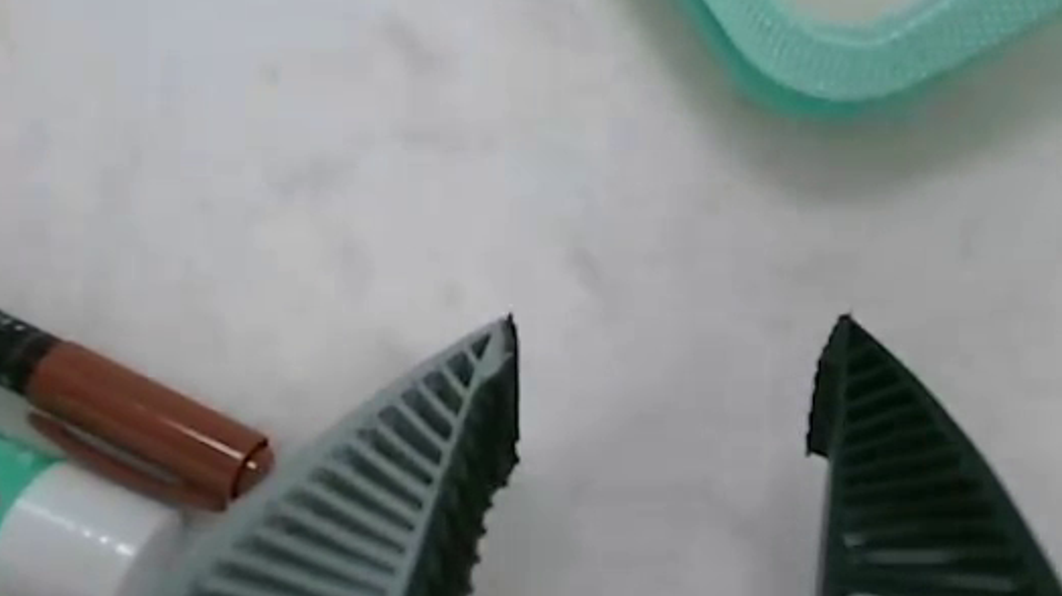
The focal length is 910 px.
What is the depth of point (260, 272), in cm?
16.8
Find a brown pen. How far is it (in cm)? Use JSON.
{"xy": [134, 430], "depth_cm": 15.0}
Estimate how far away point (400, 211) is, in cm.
16.5
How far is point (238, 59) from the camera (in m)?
0.177
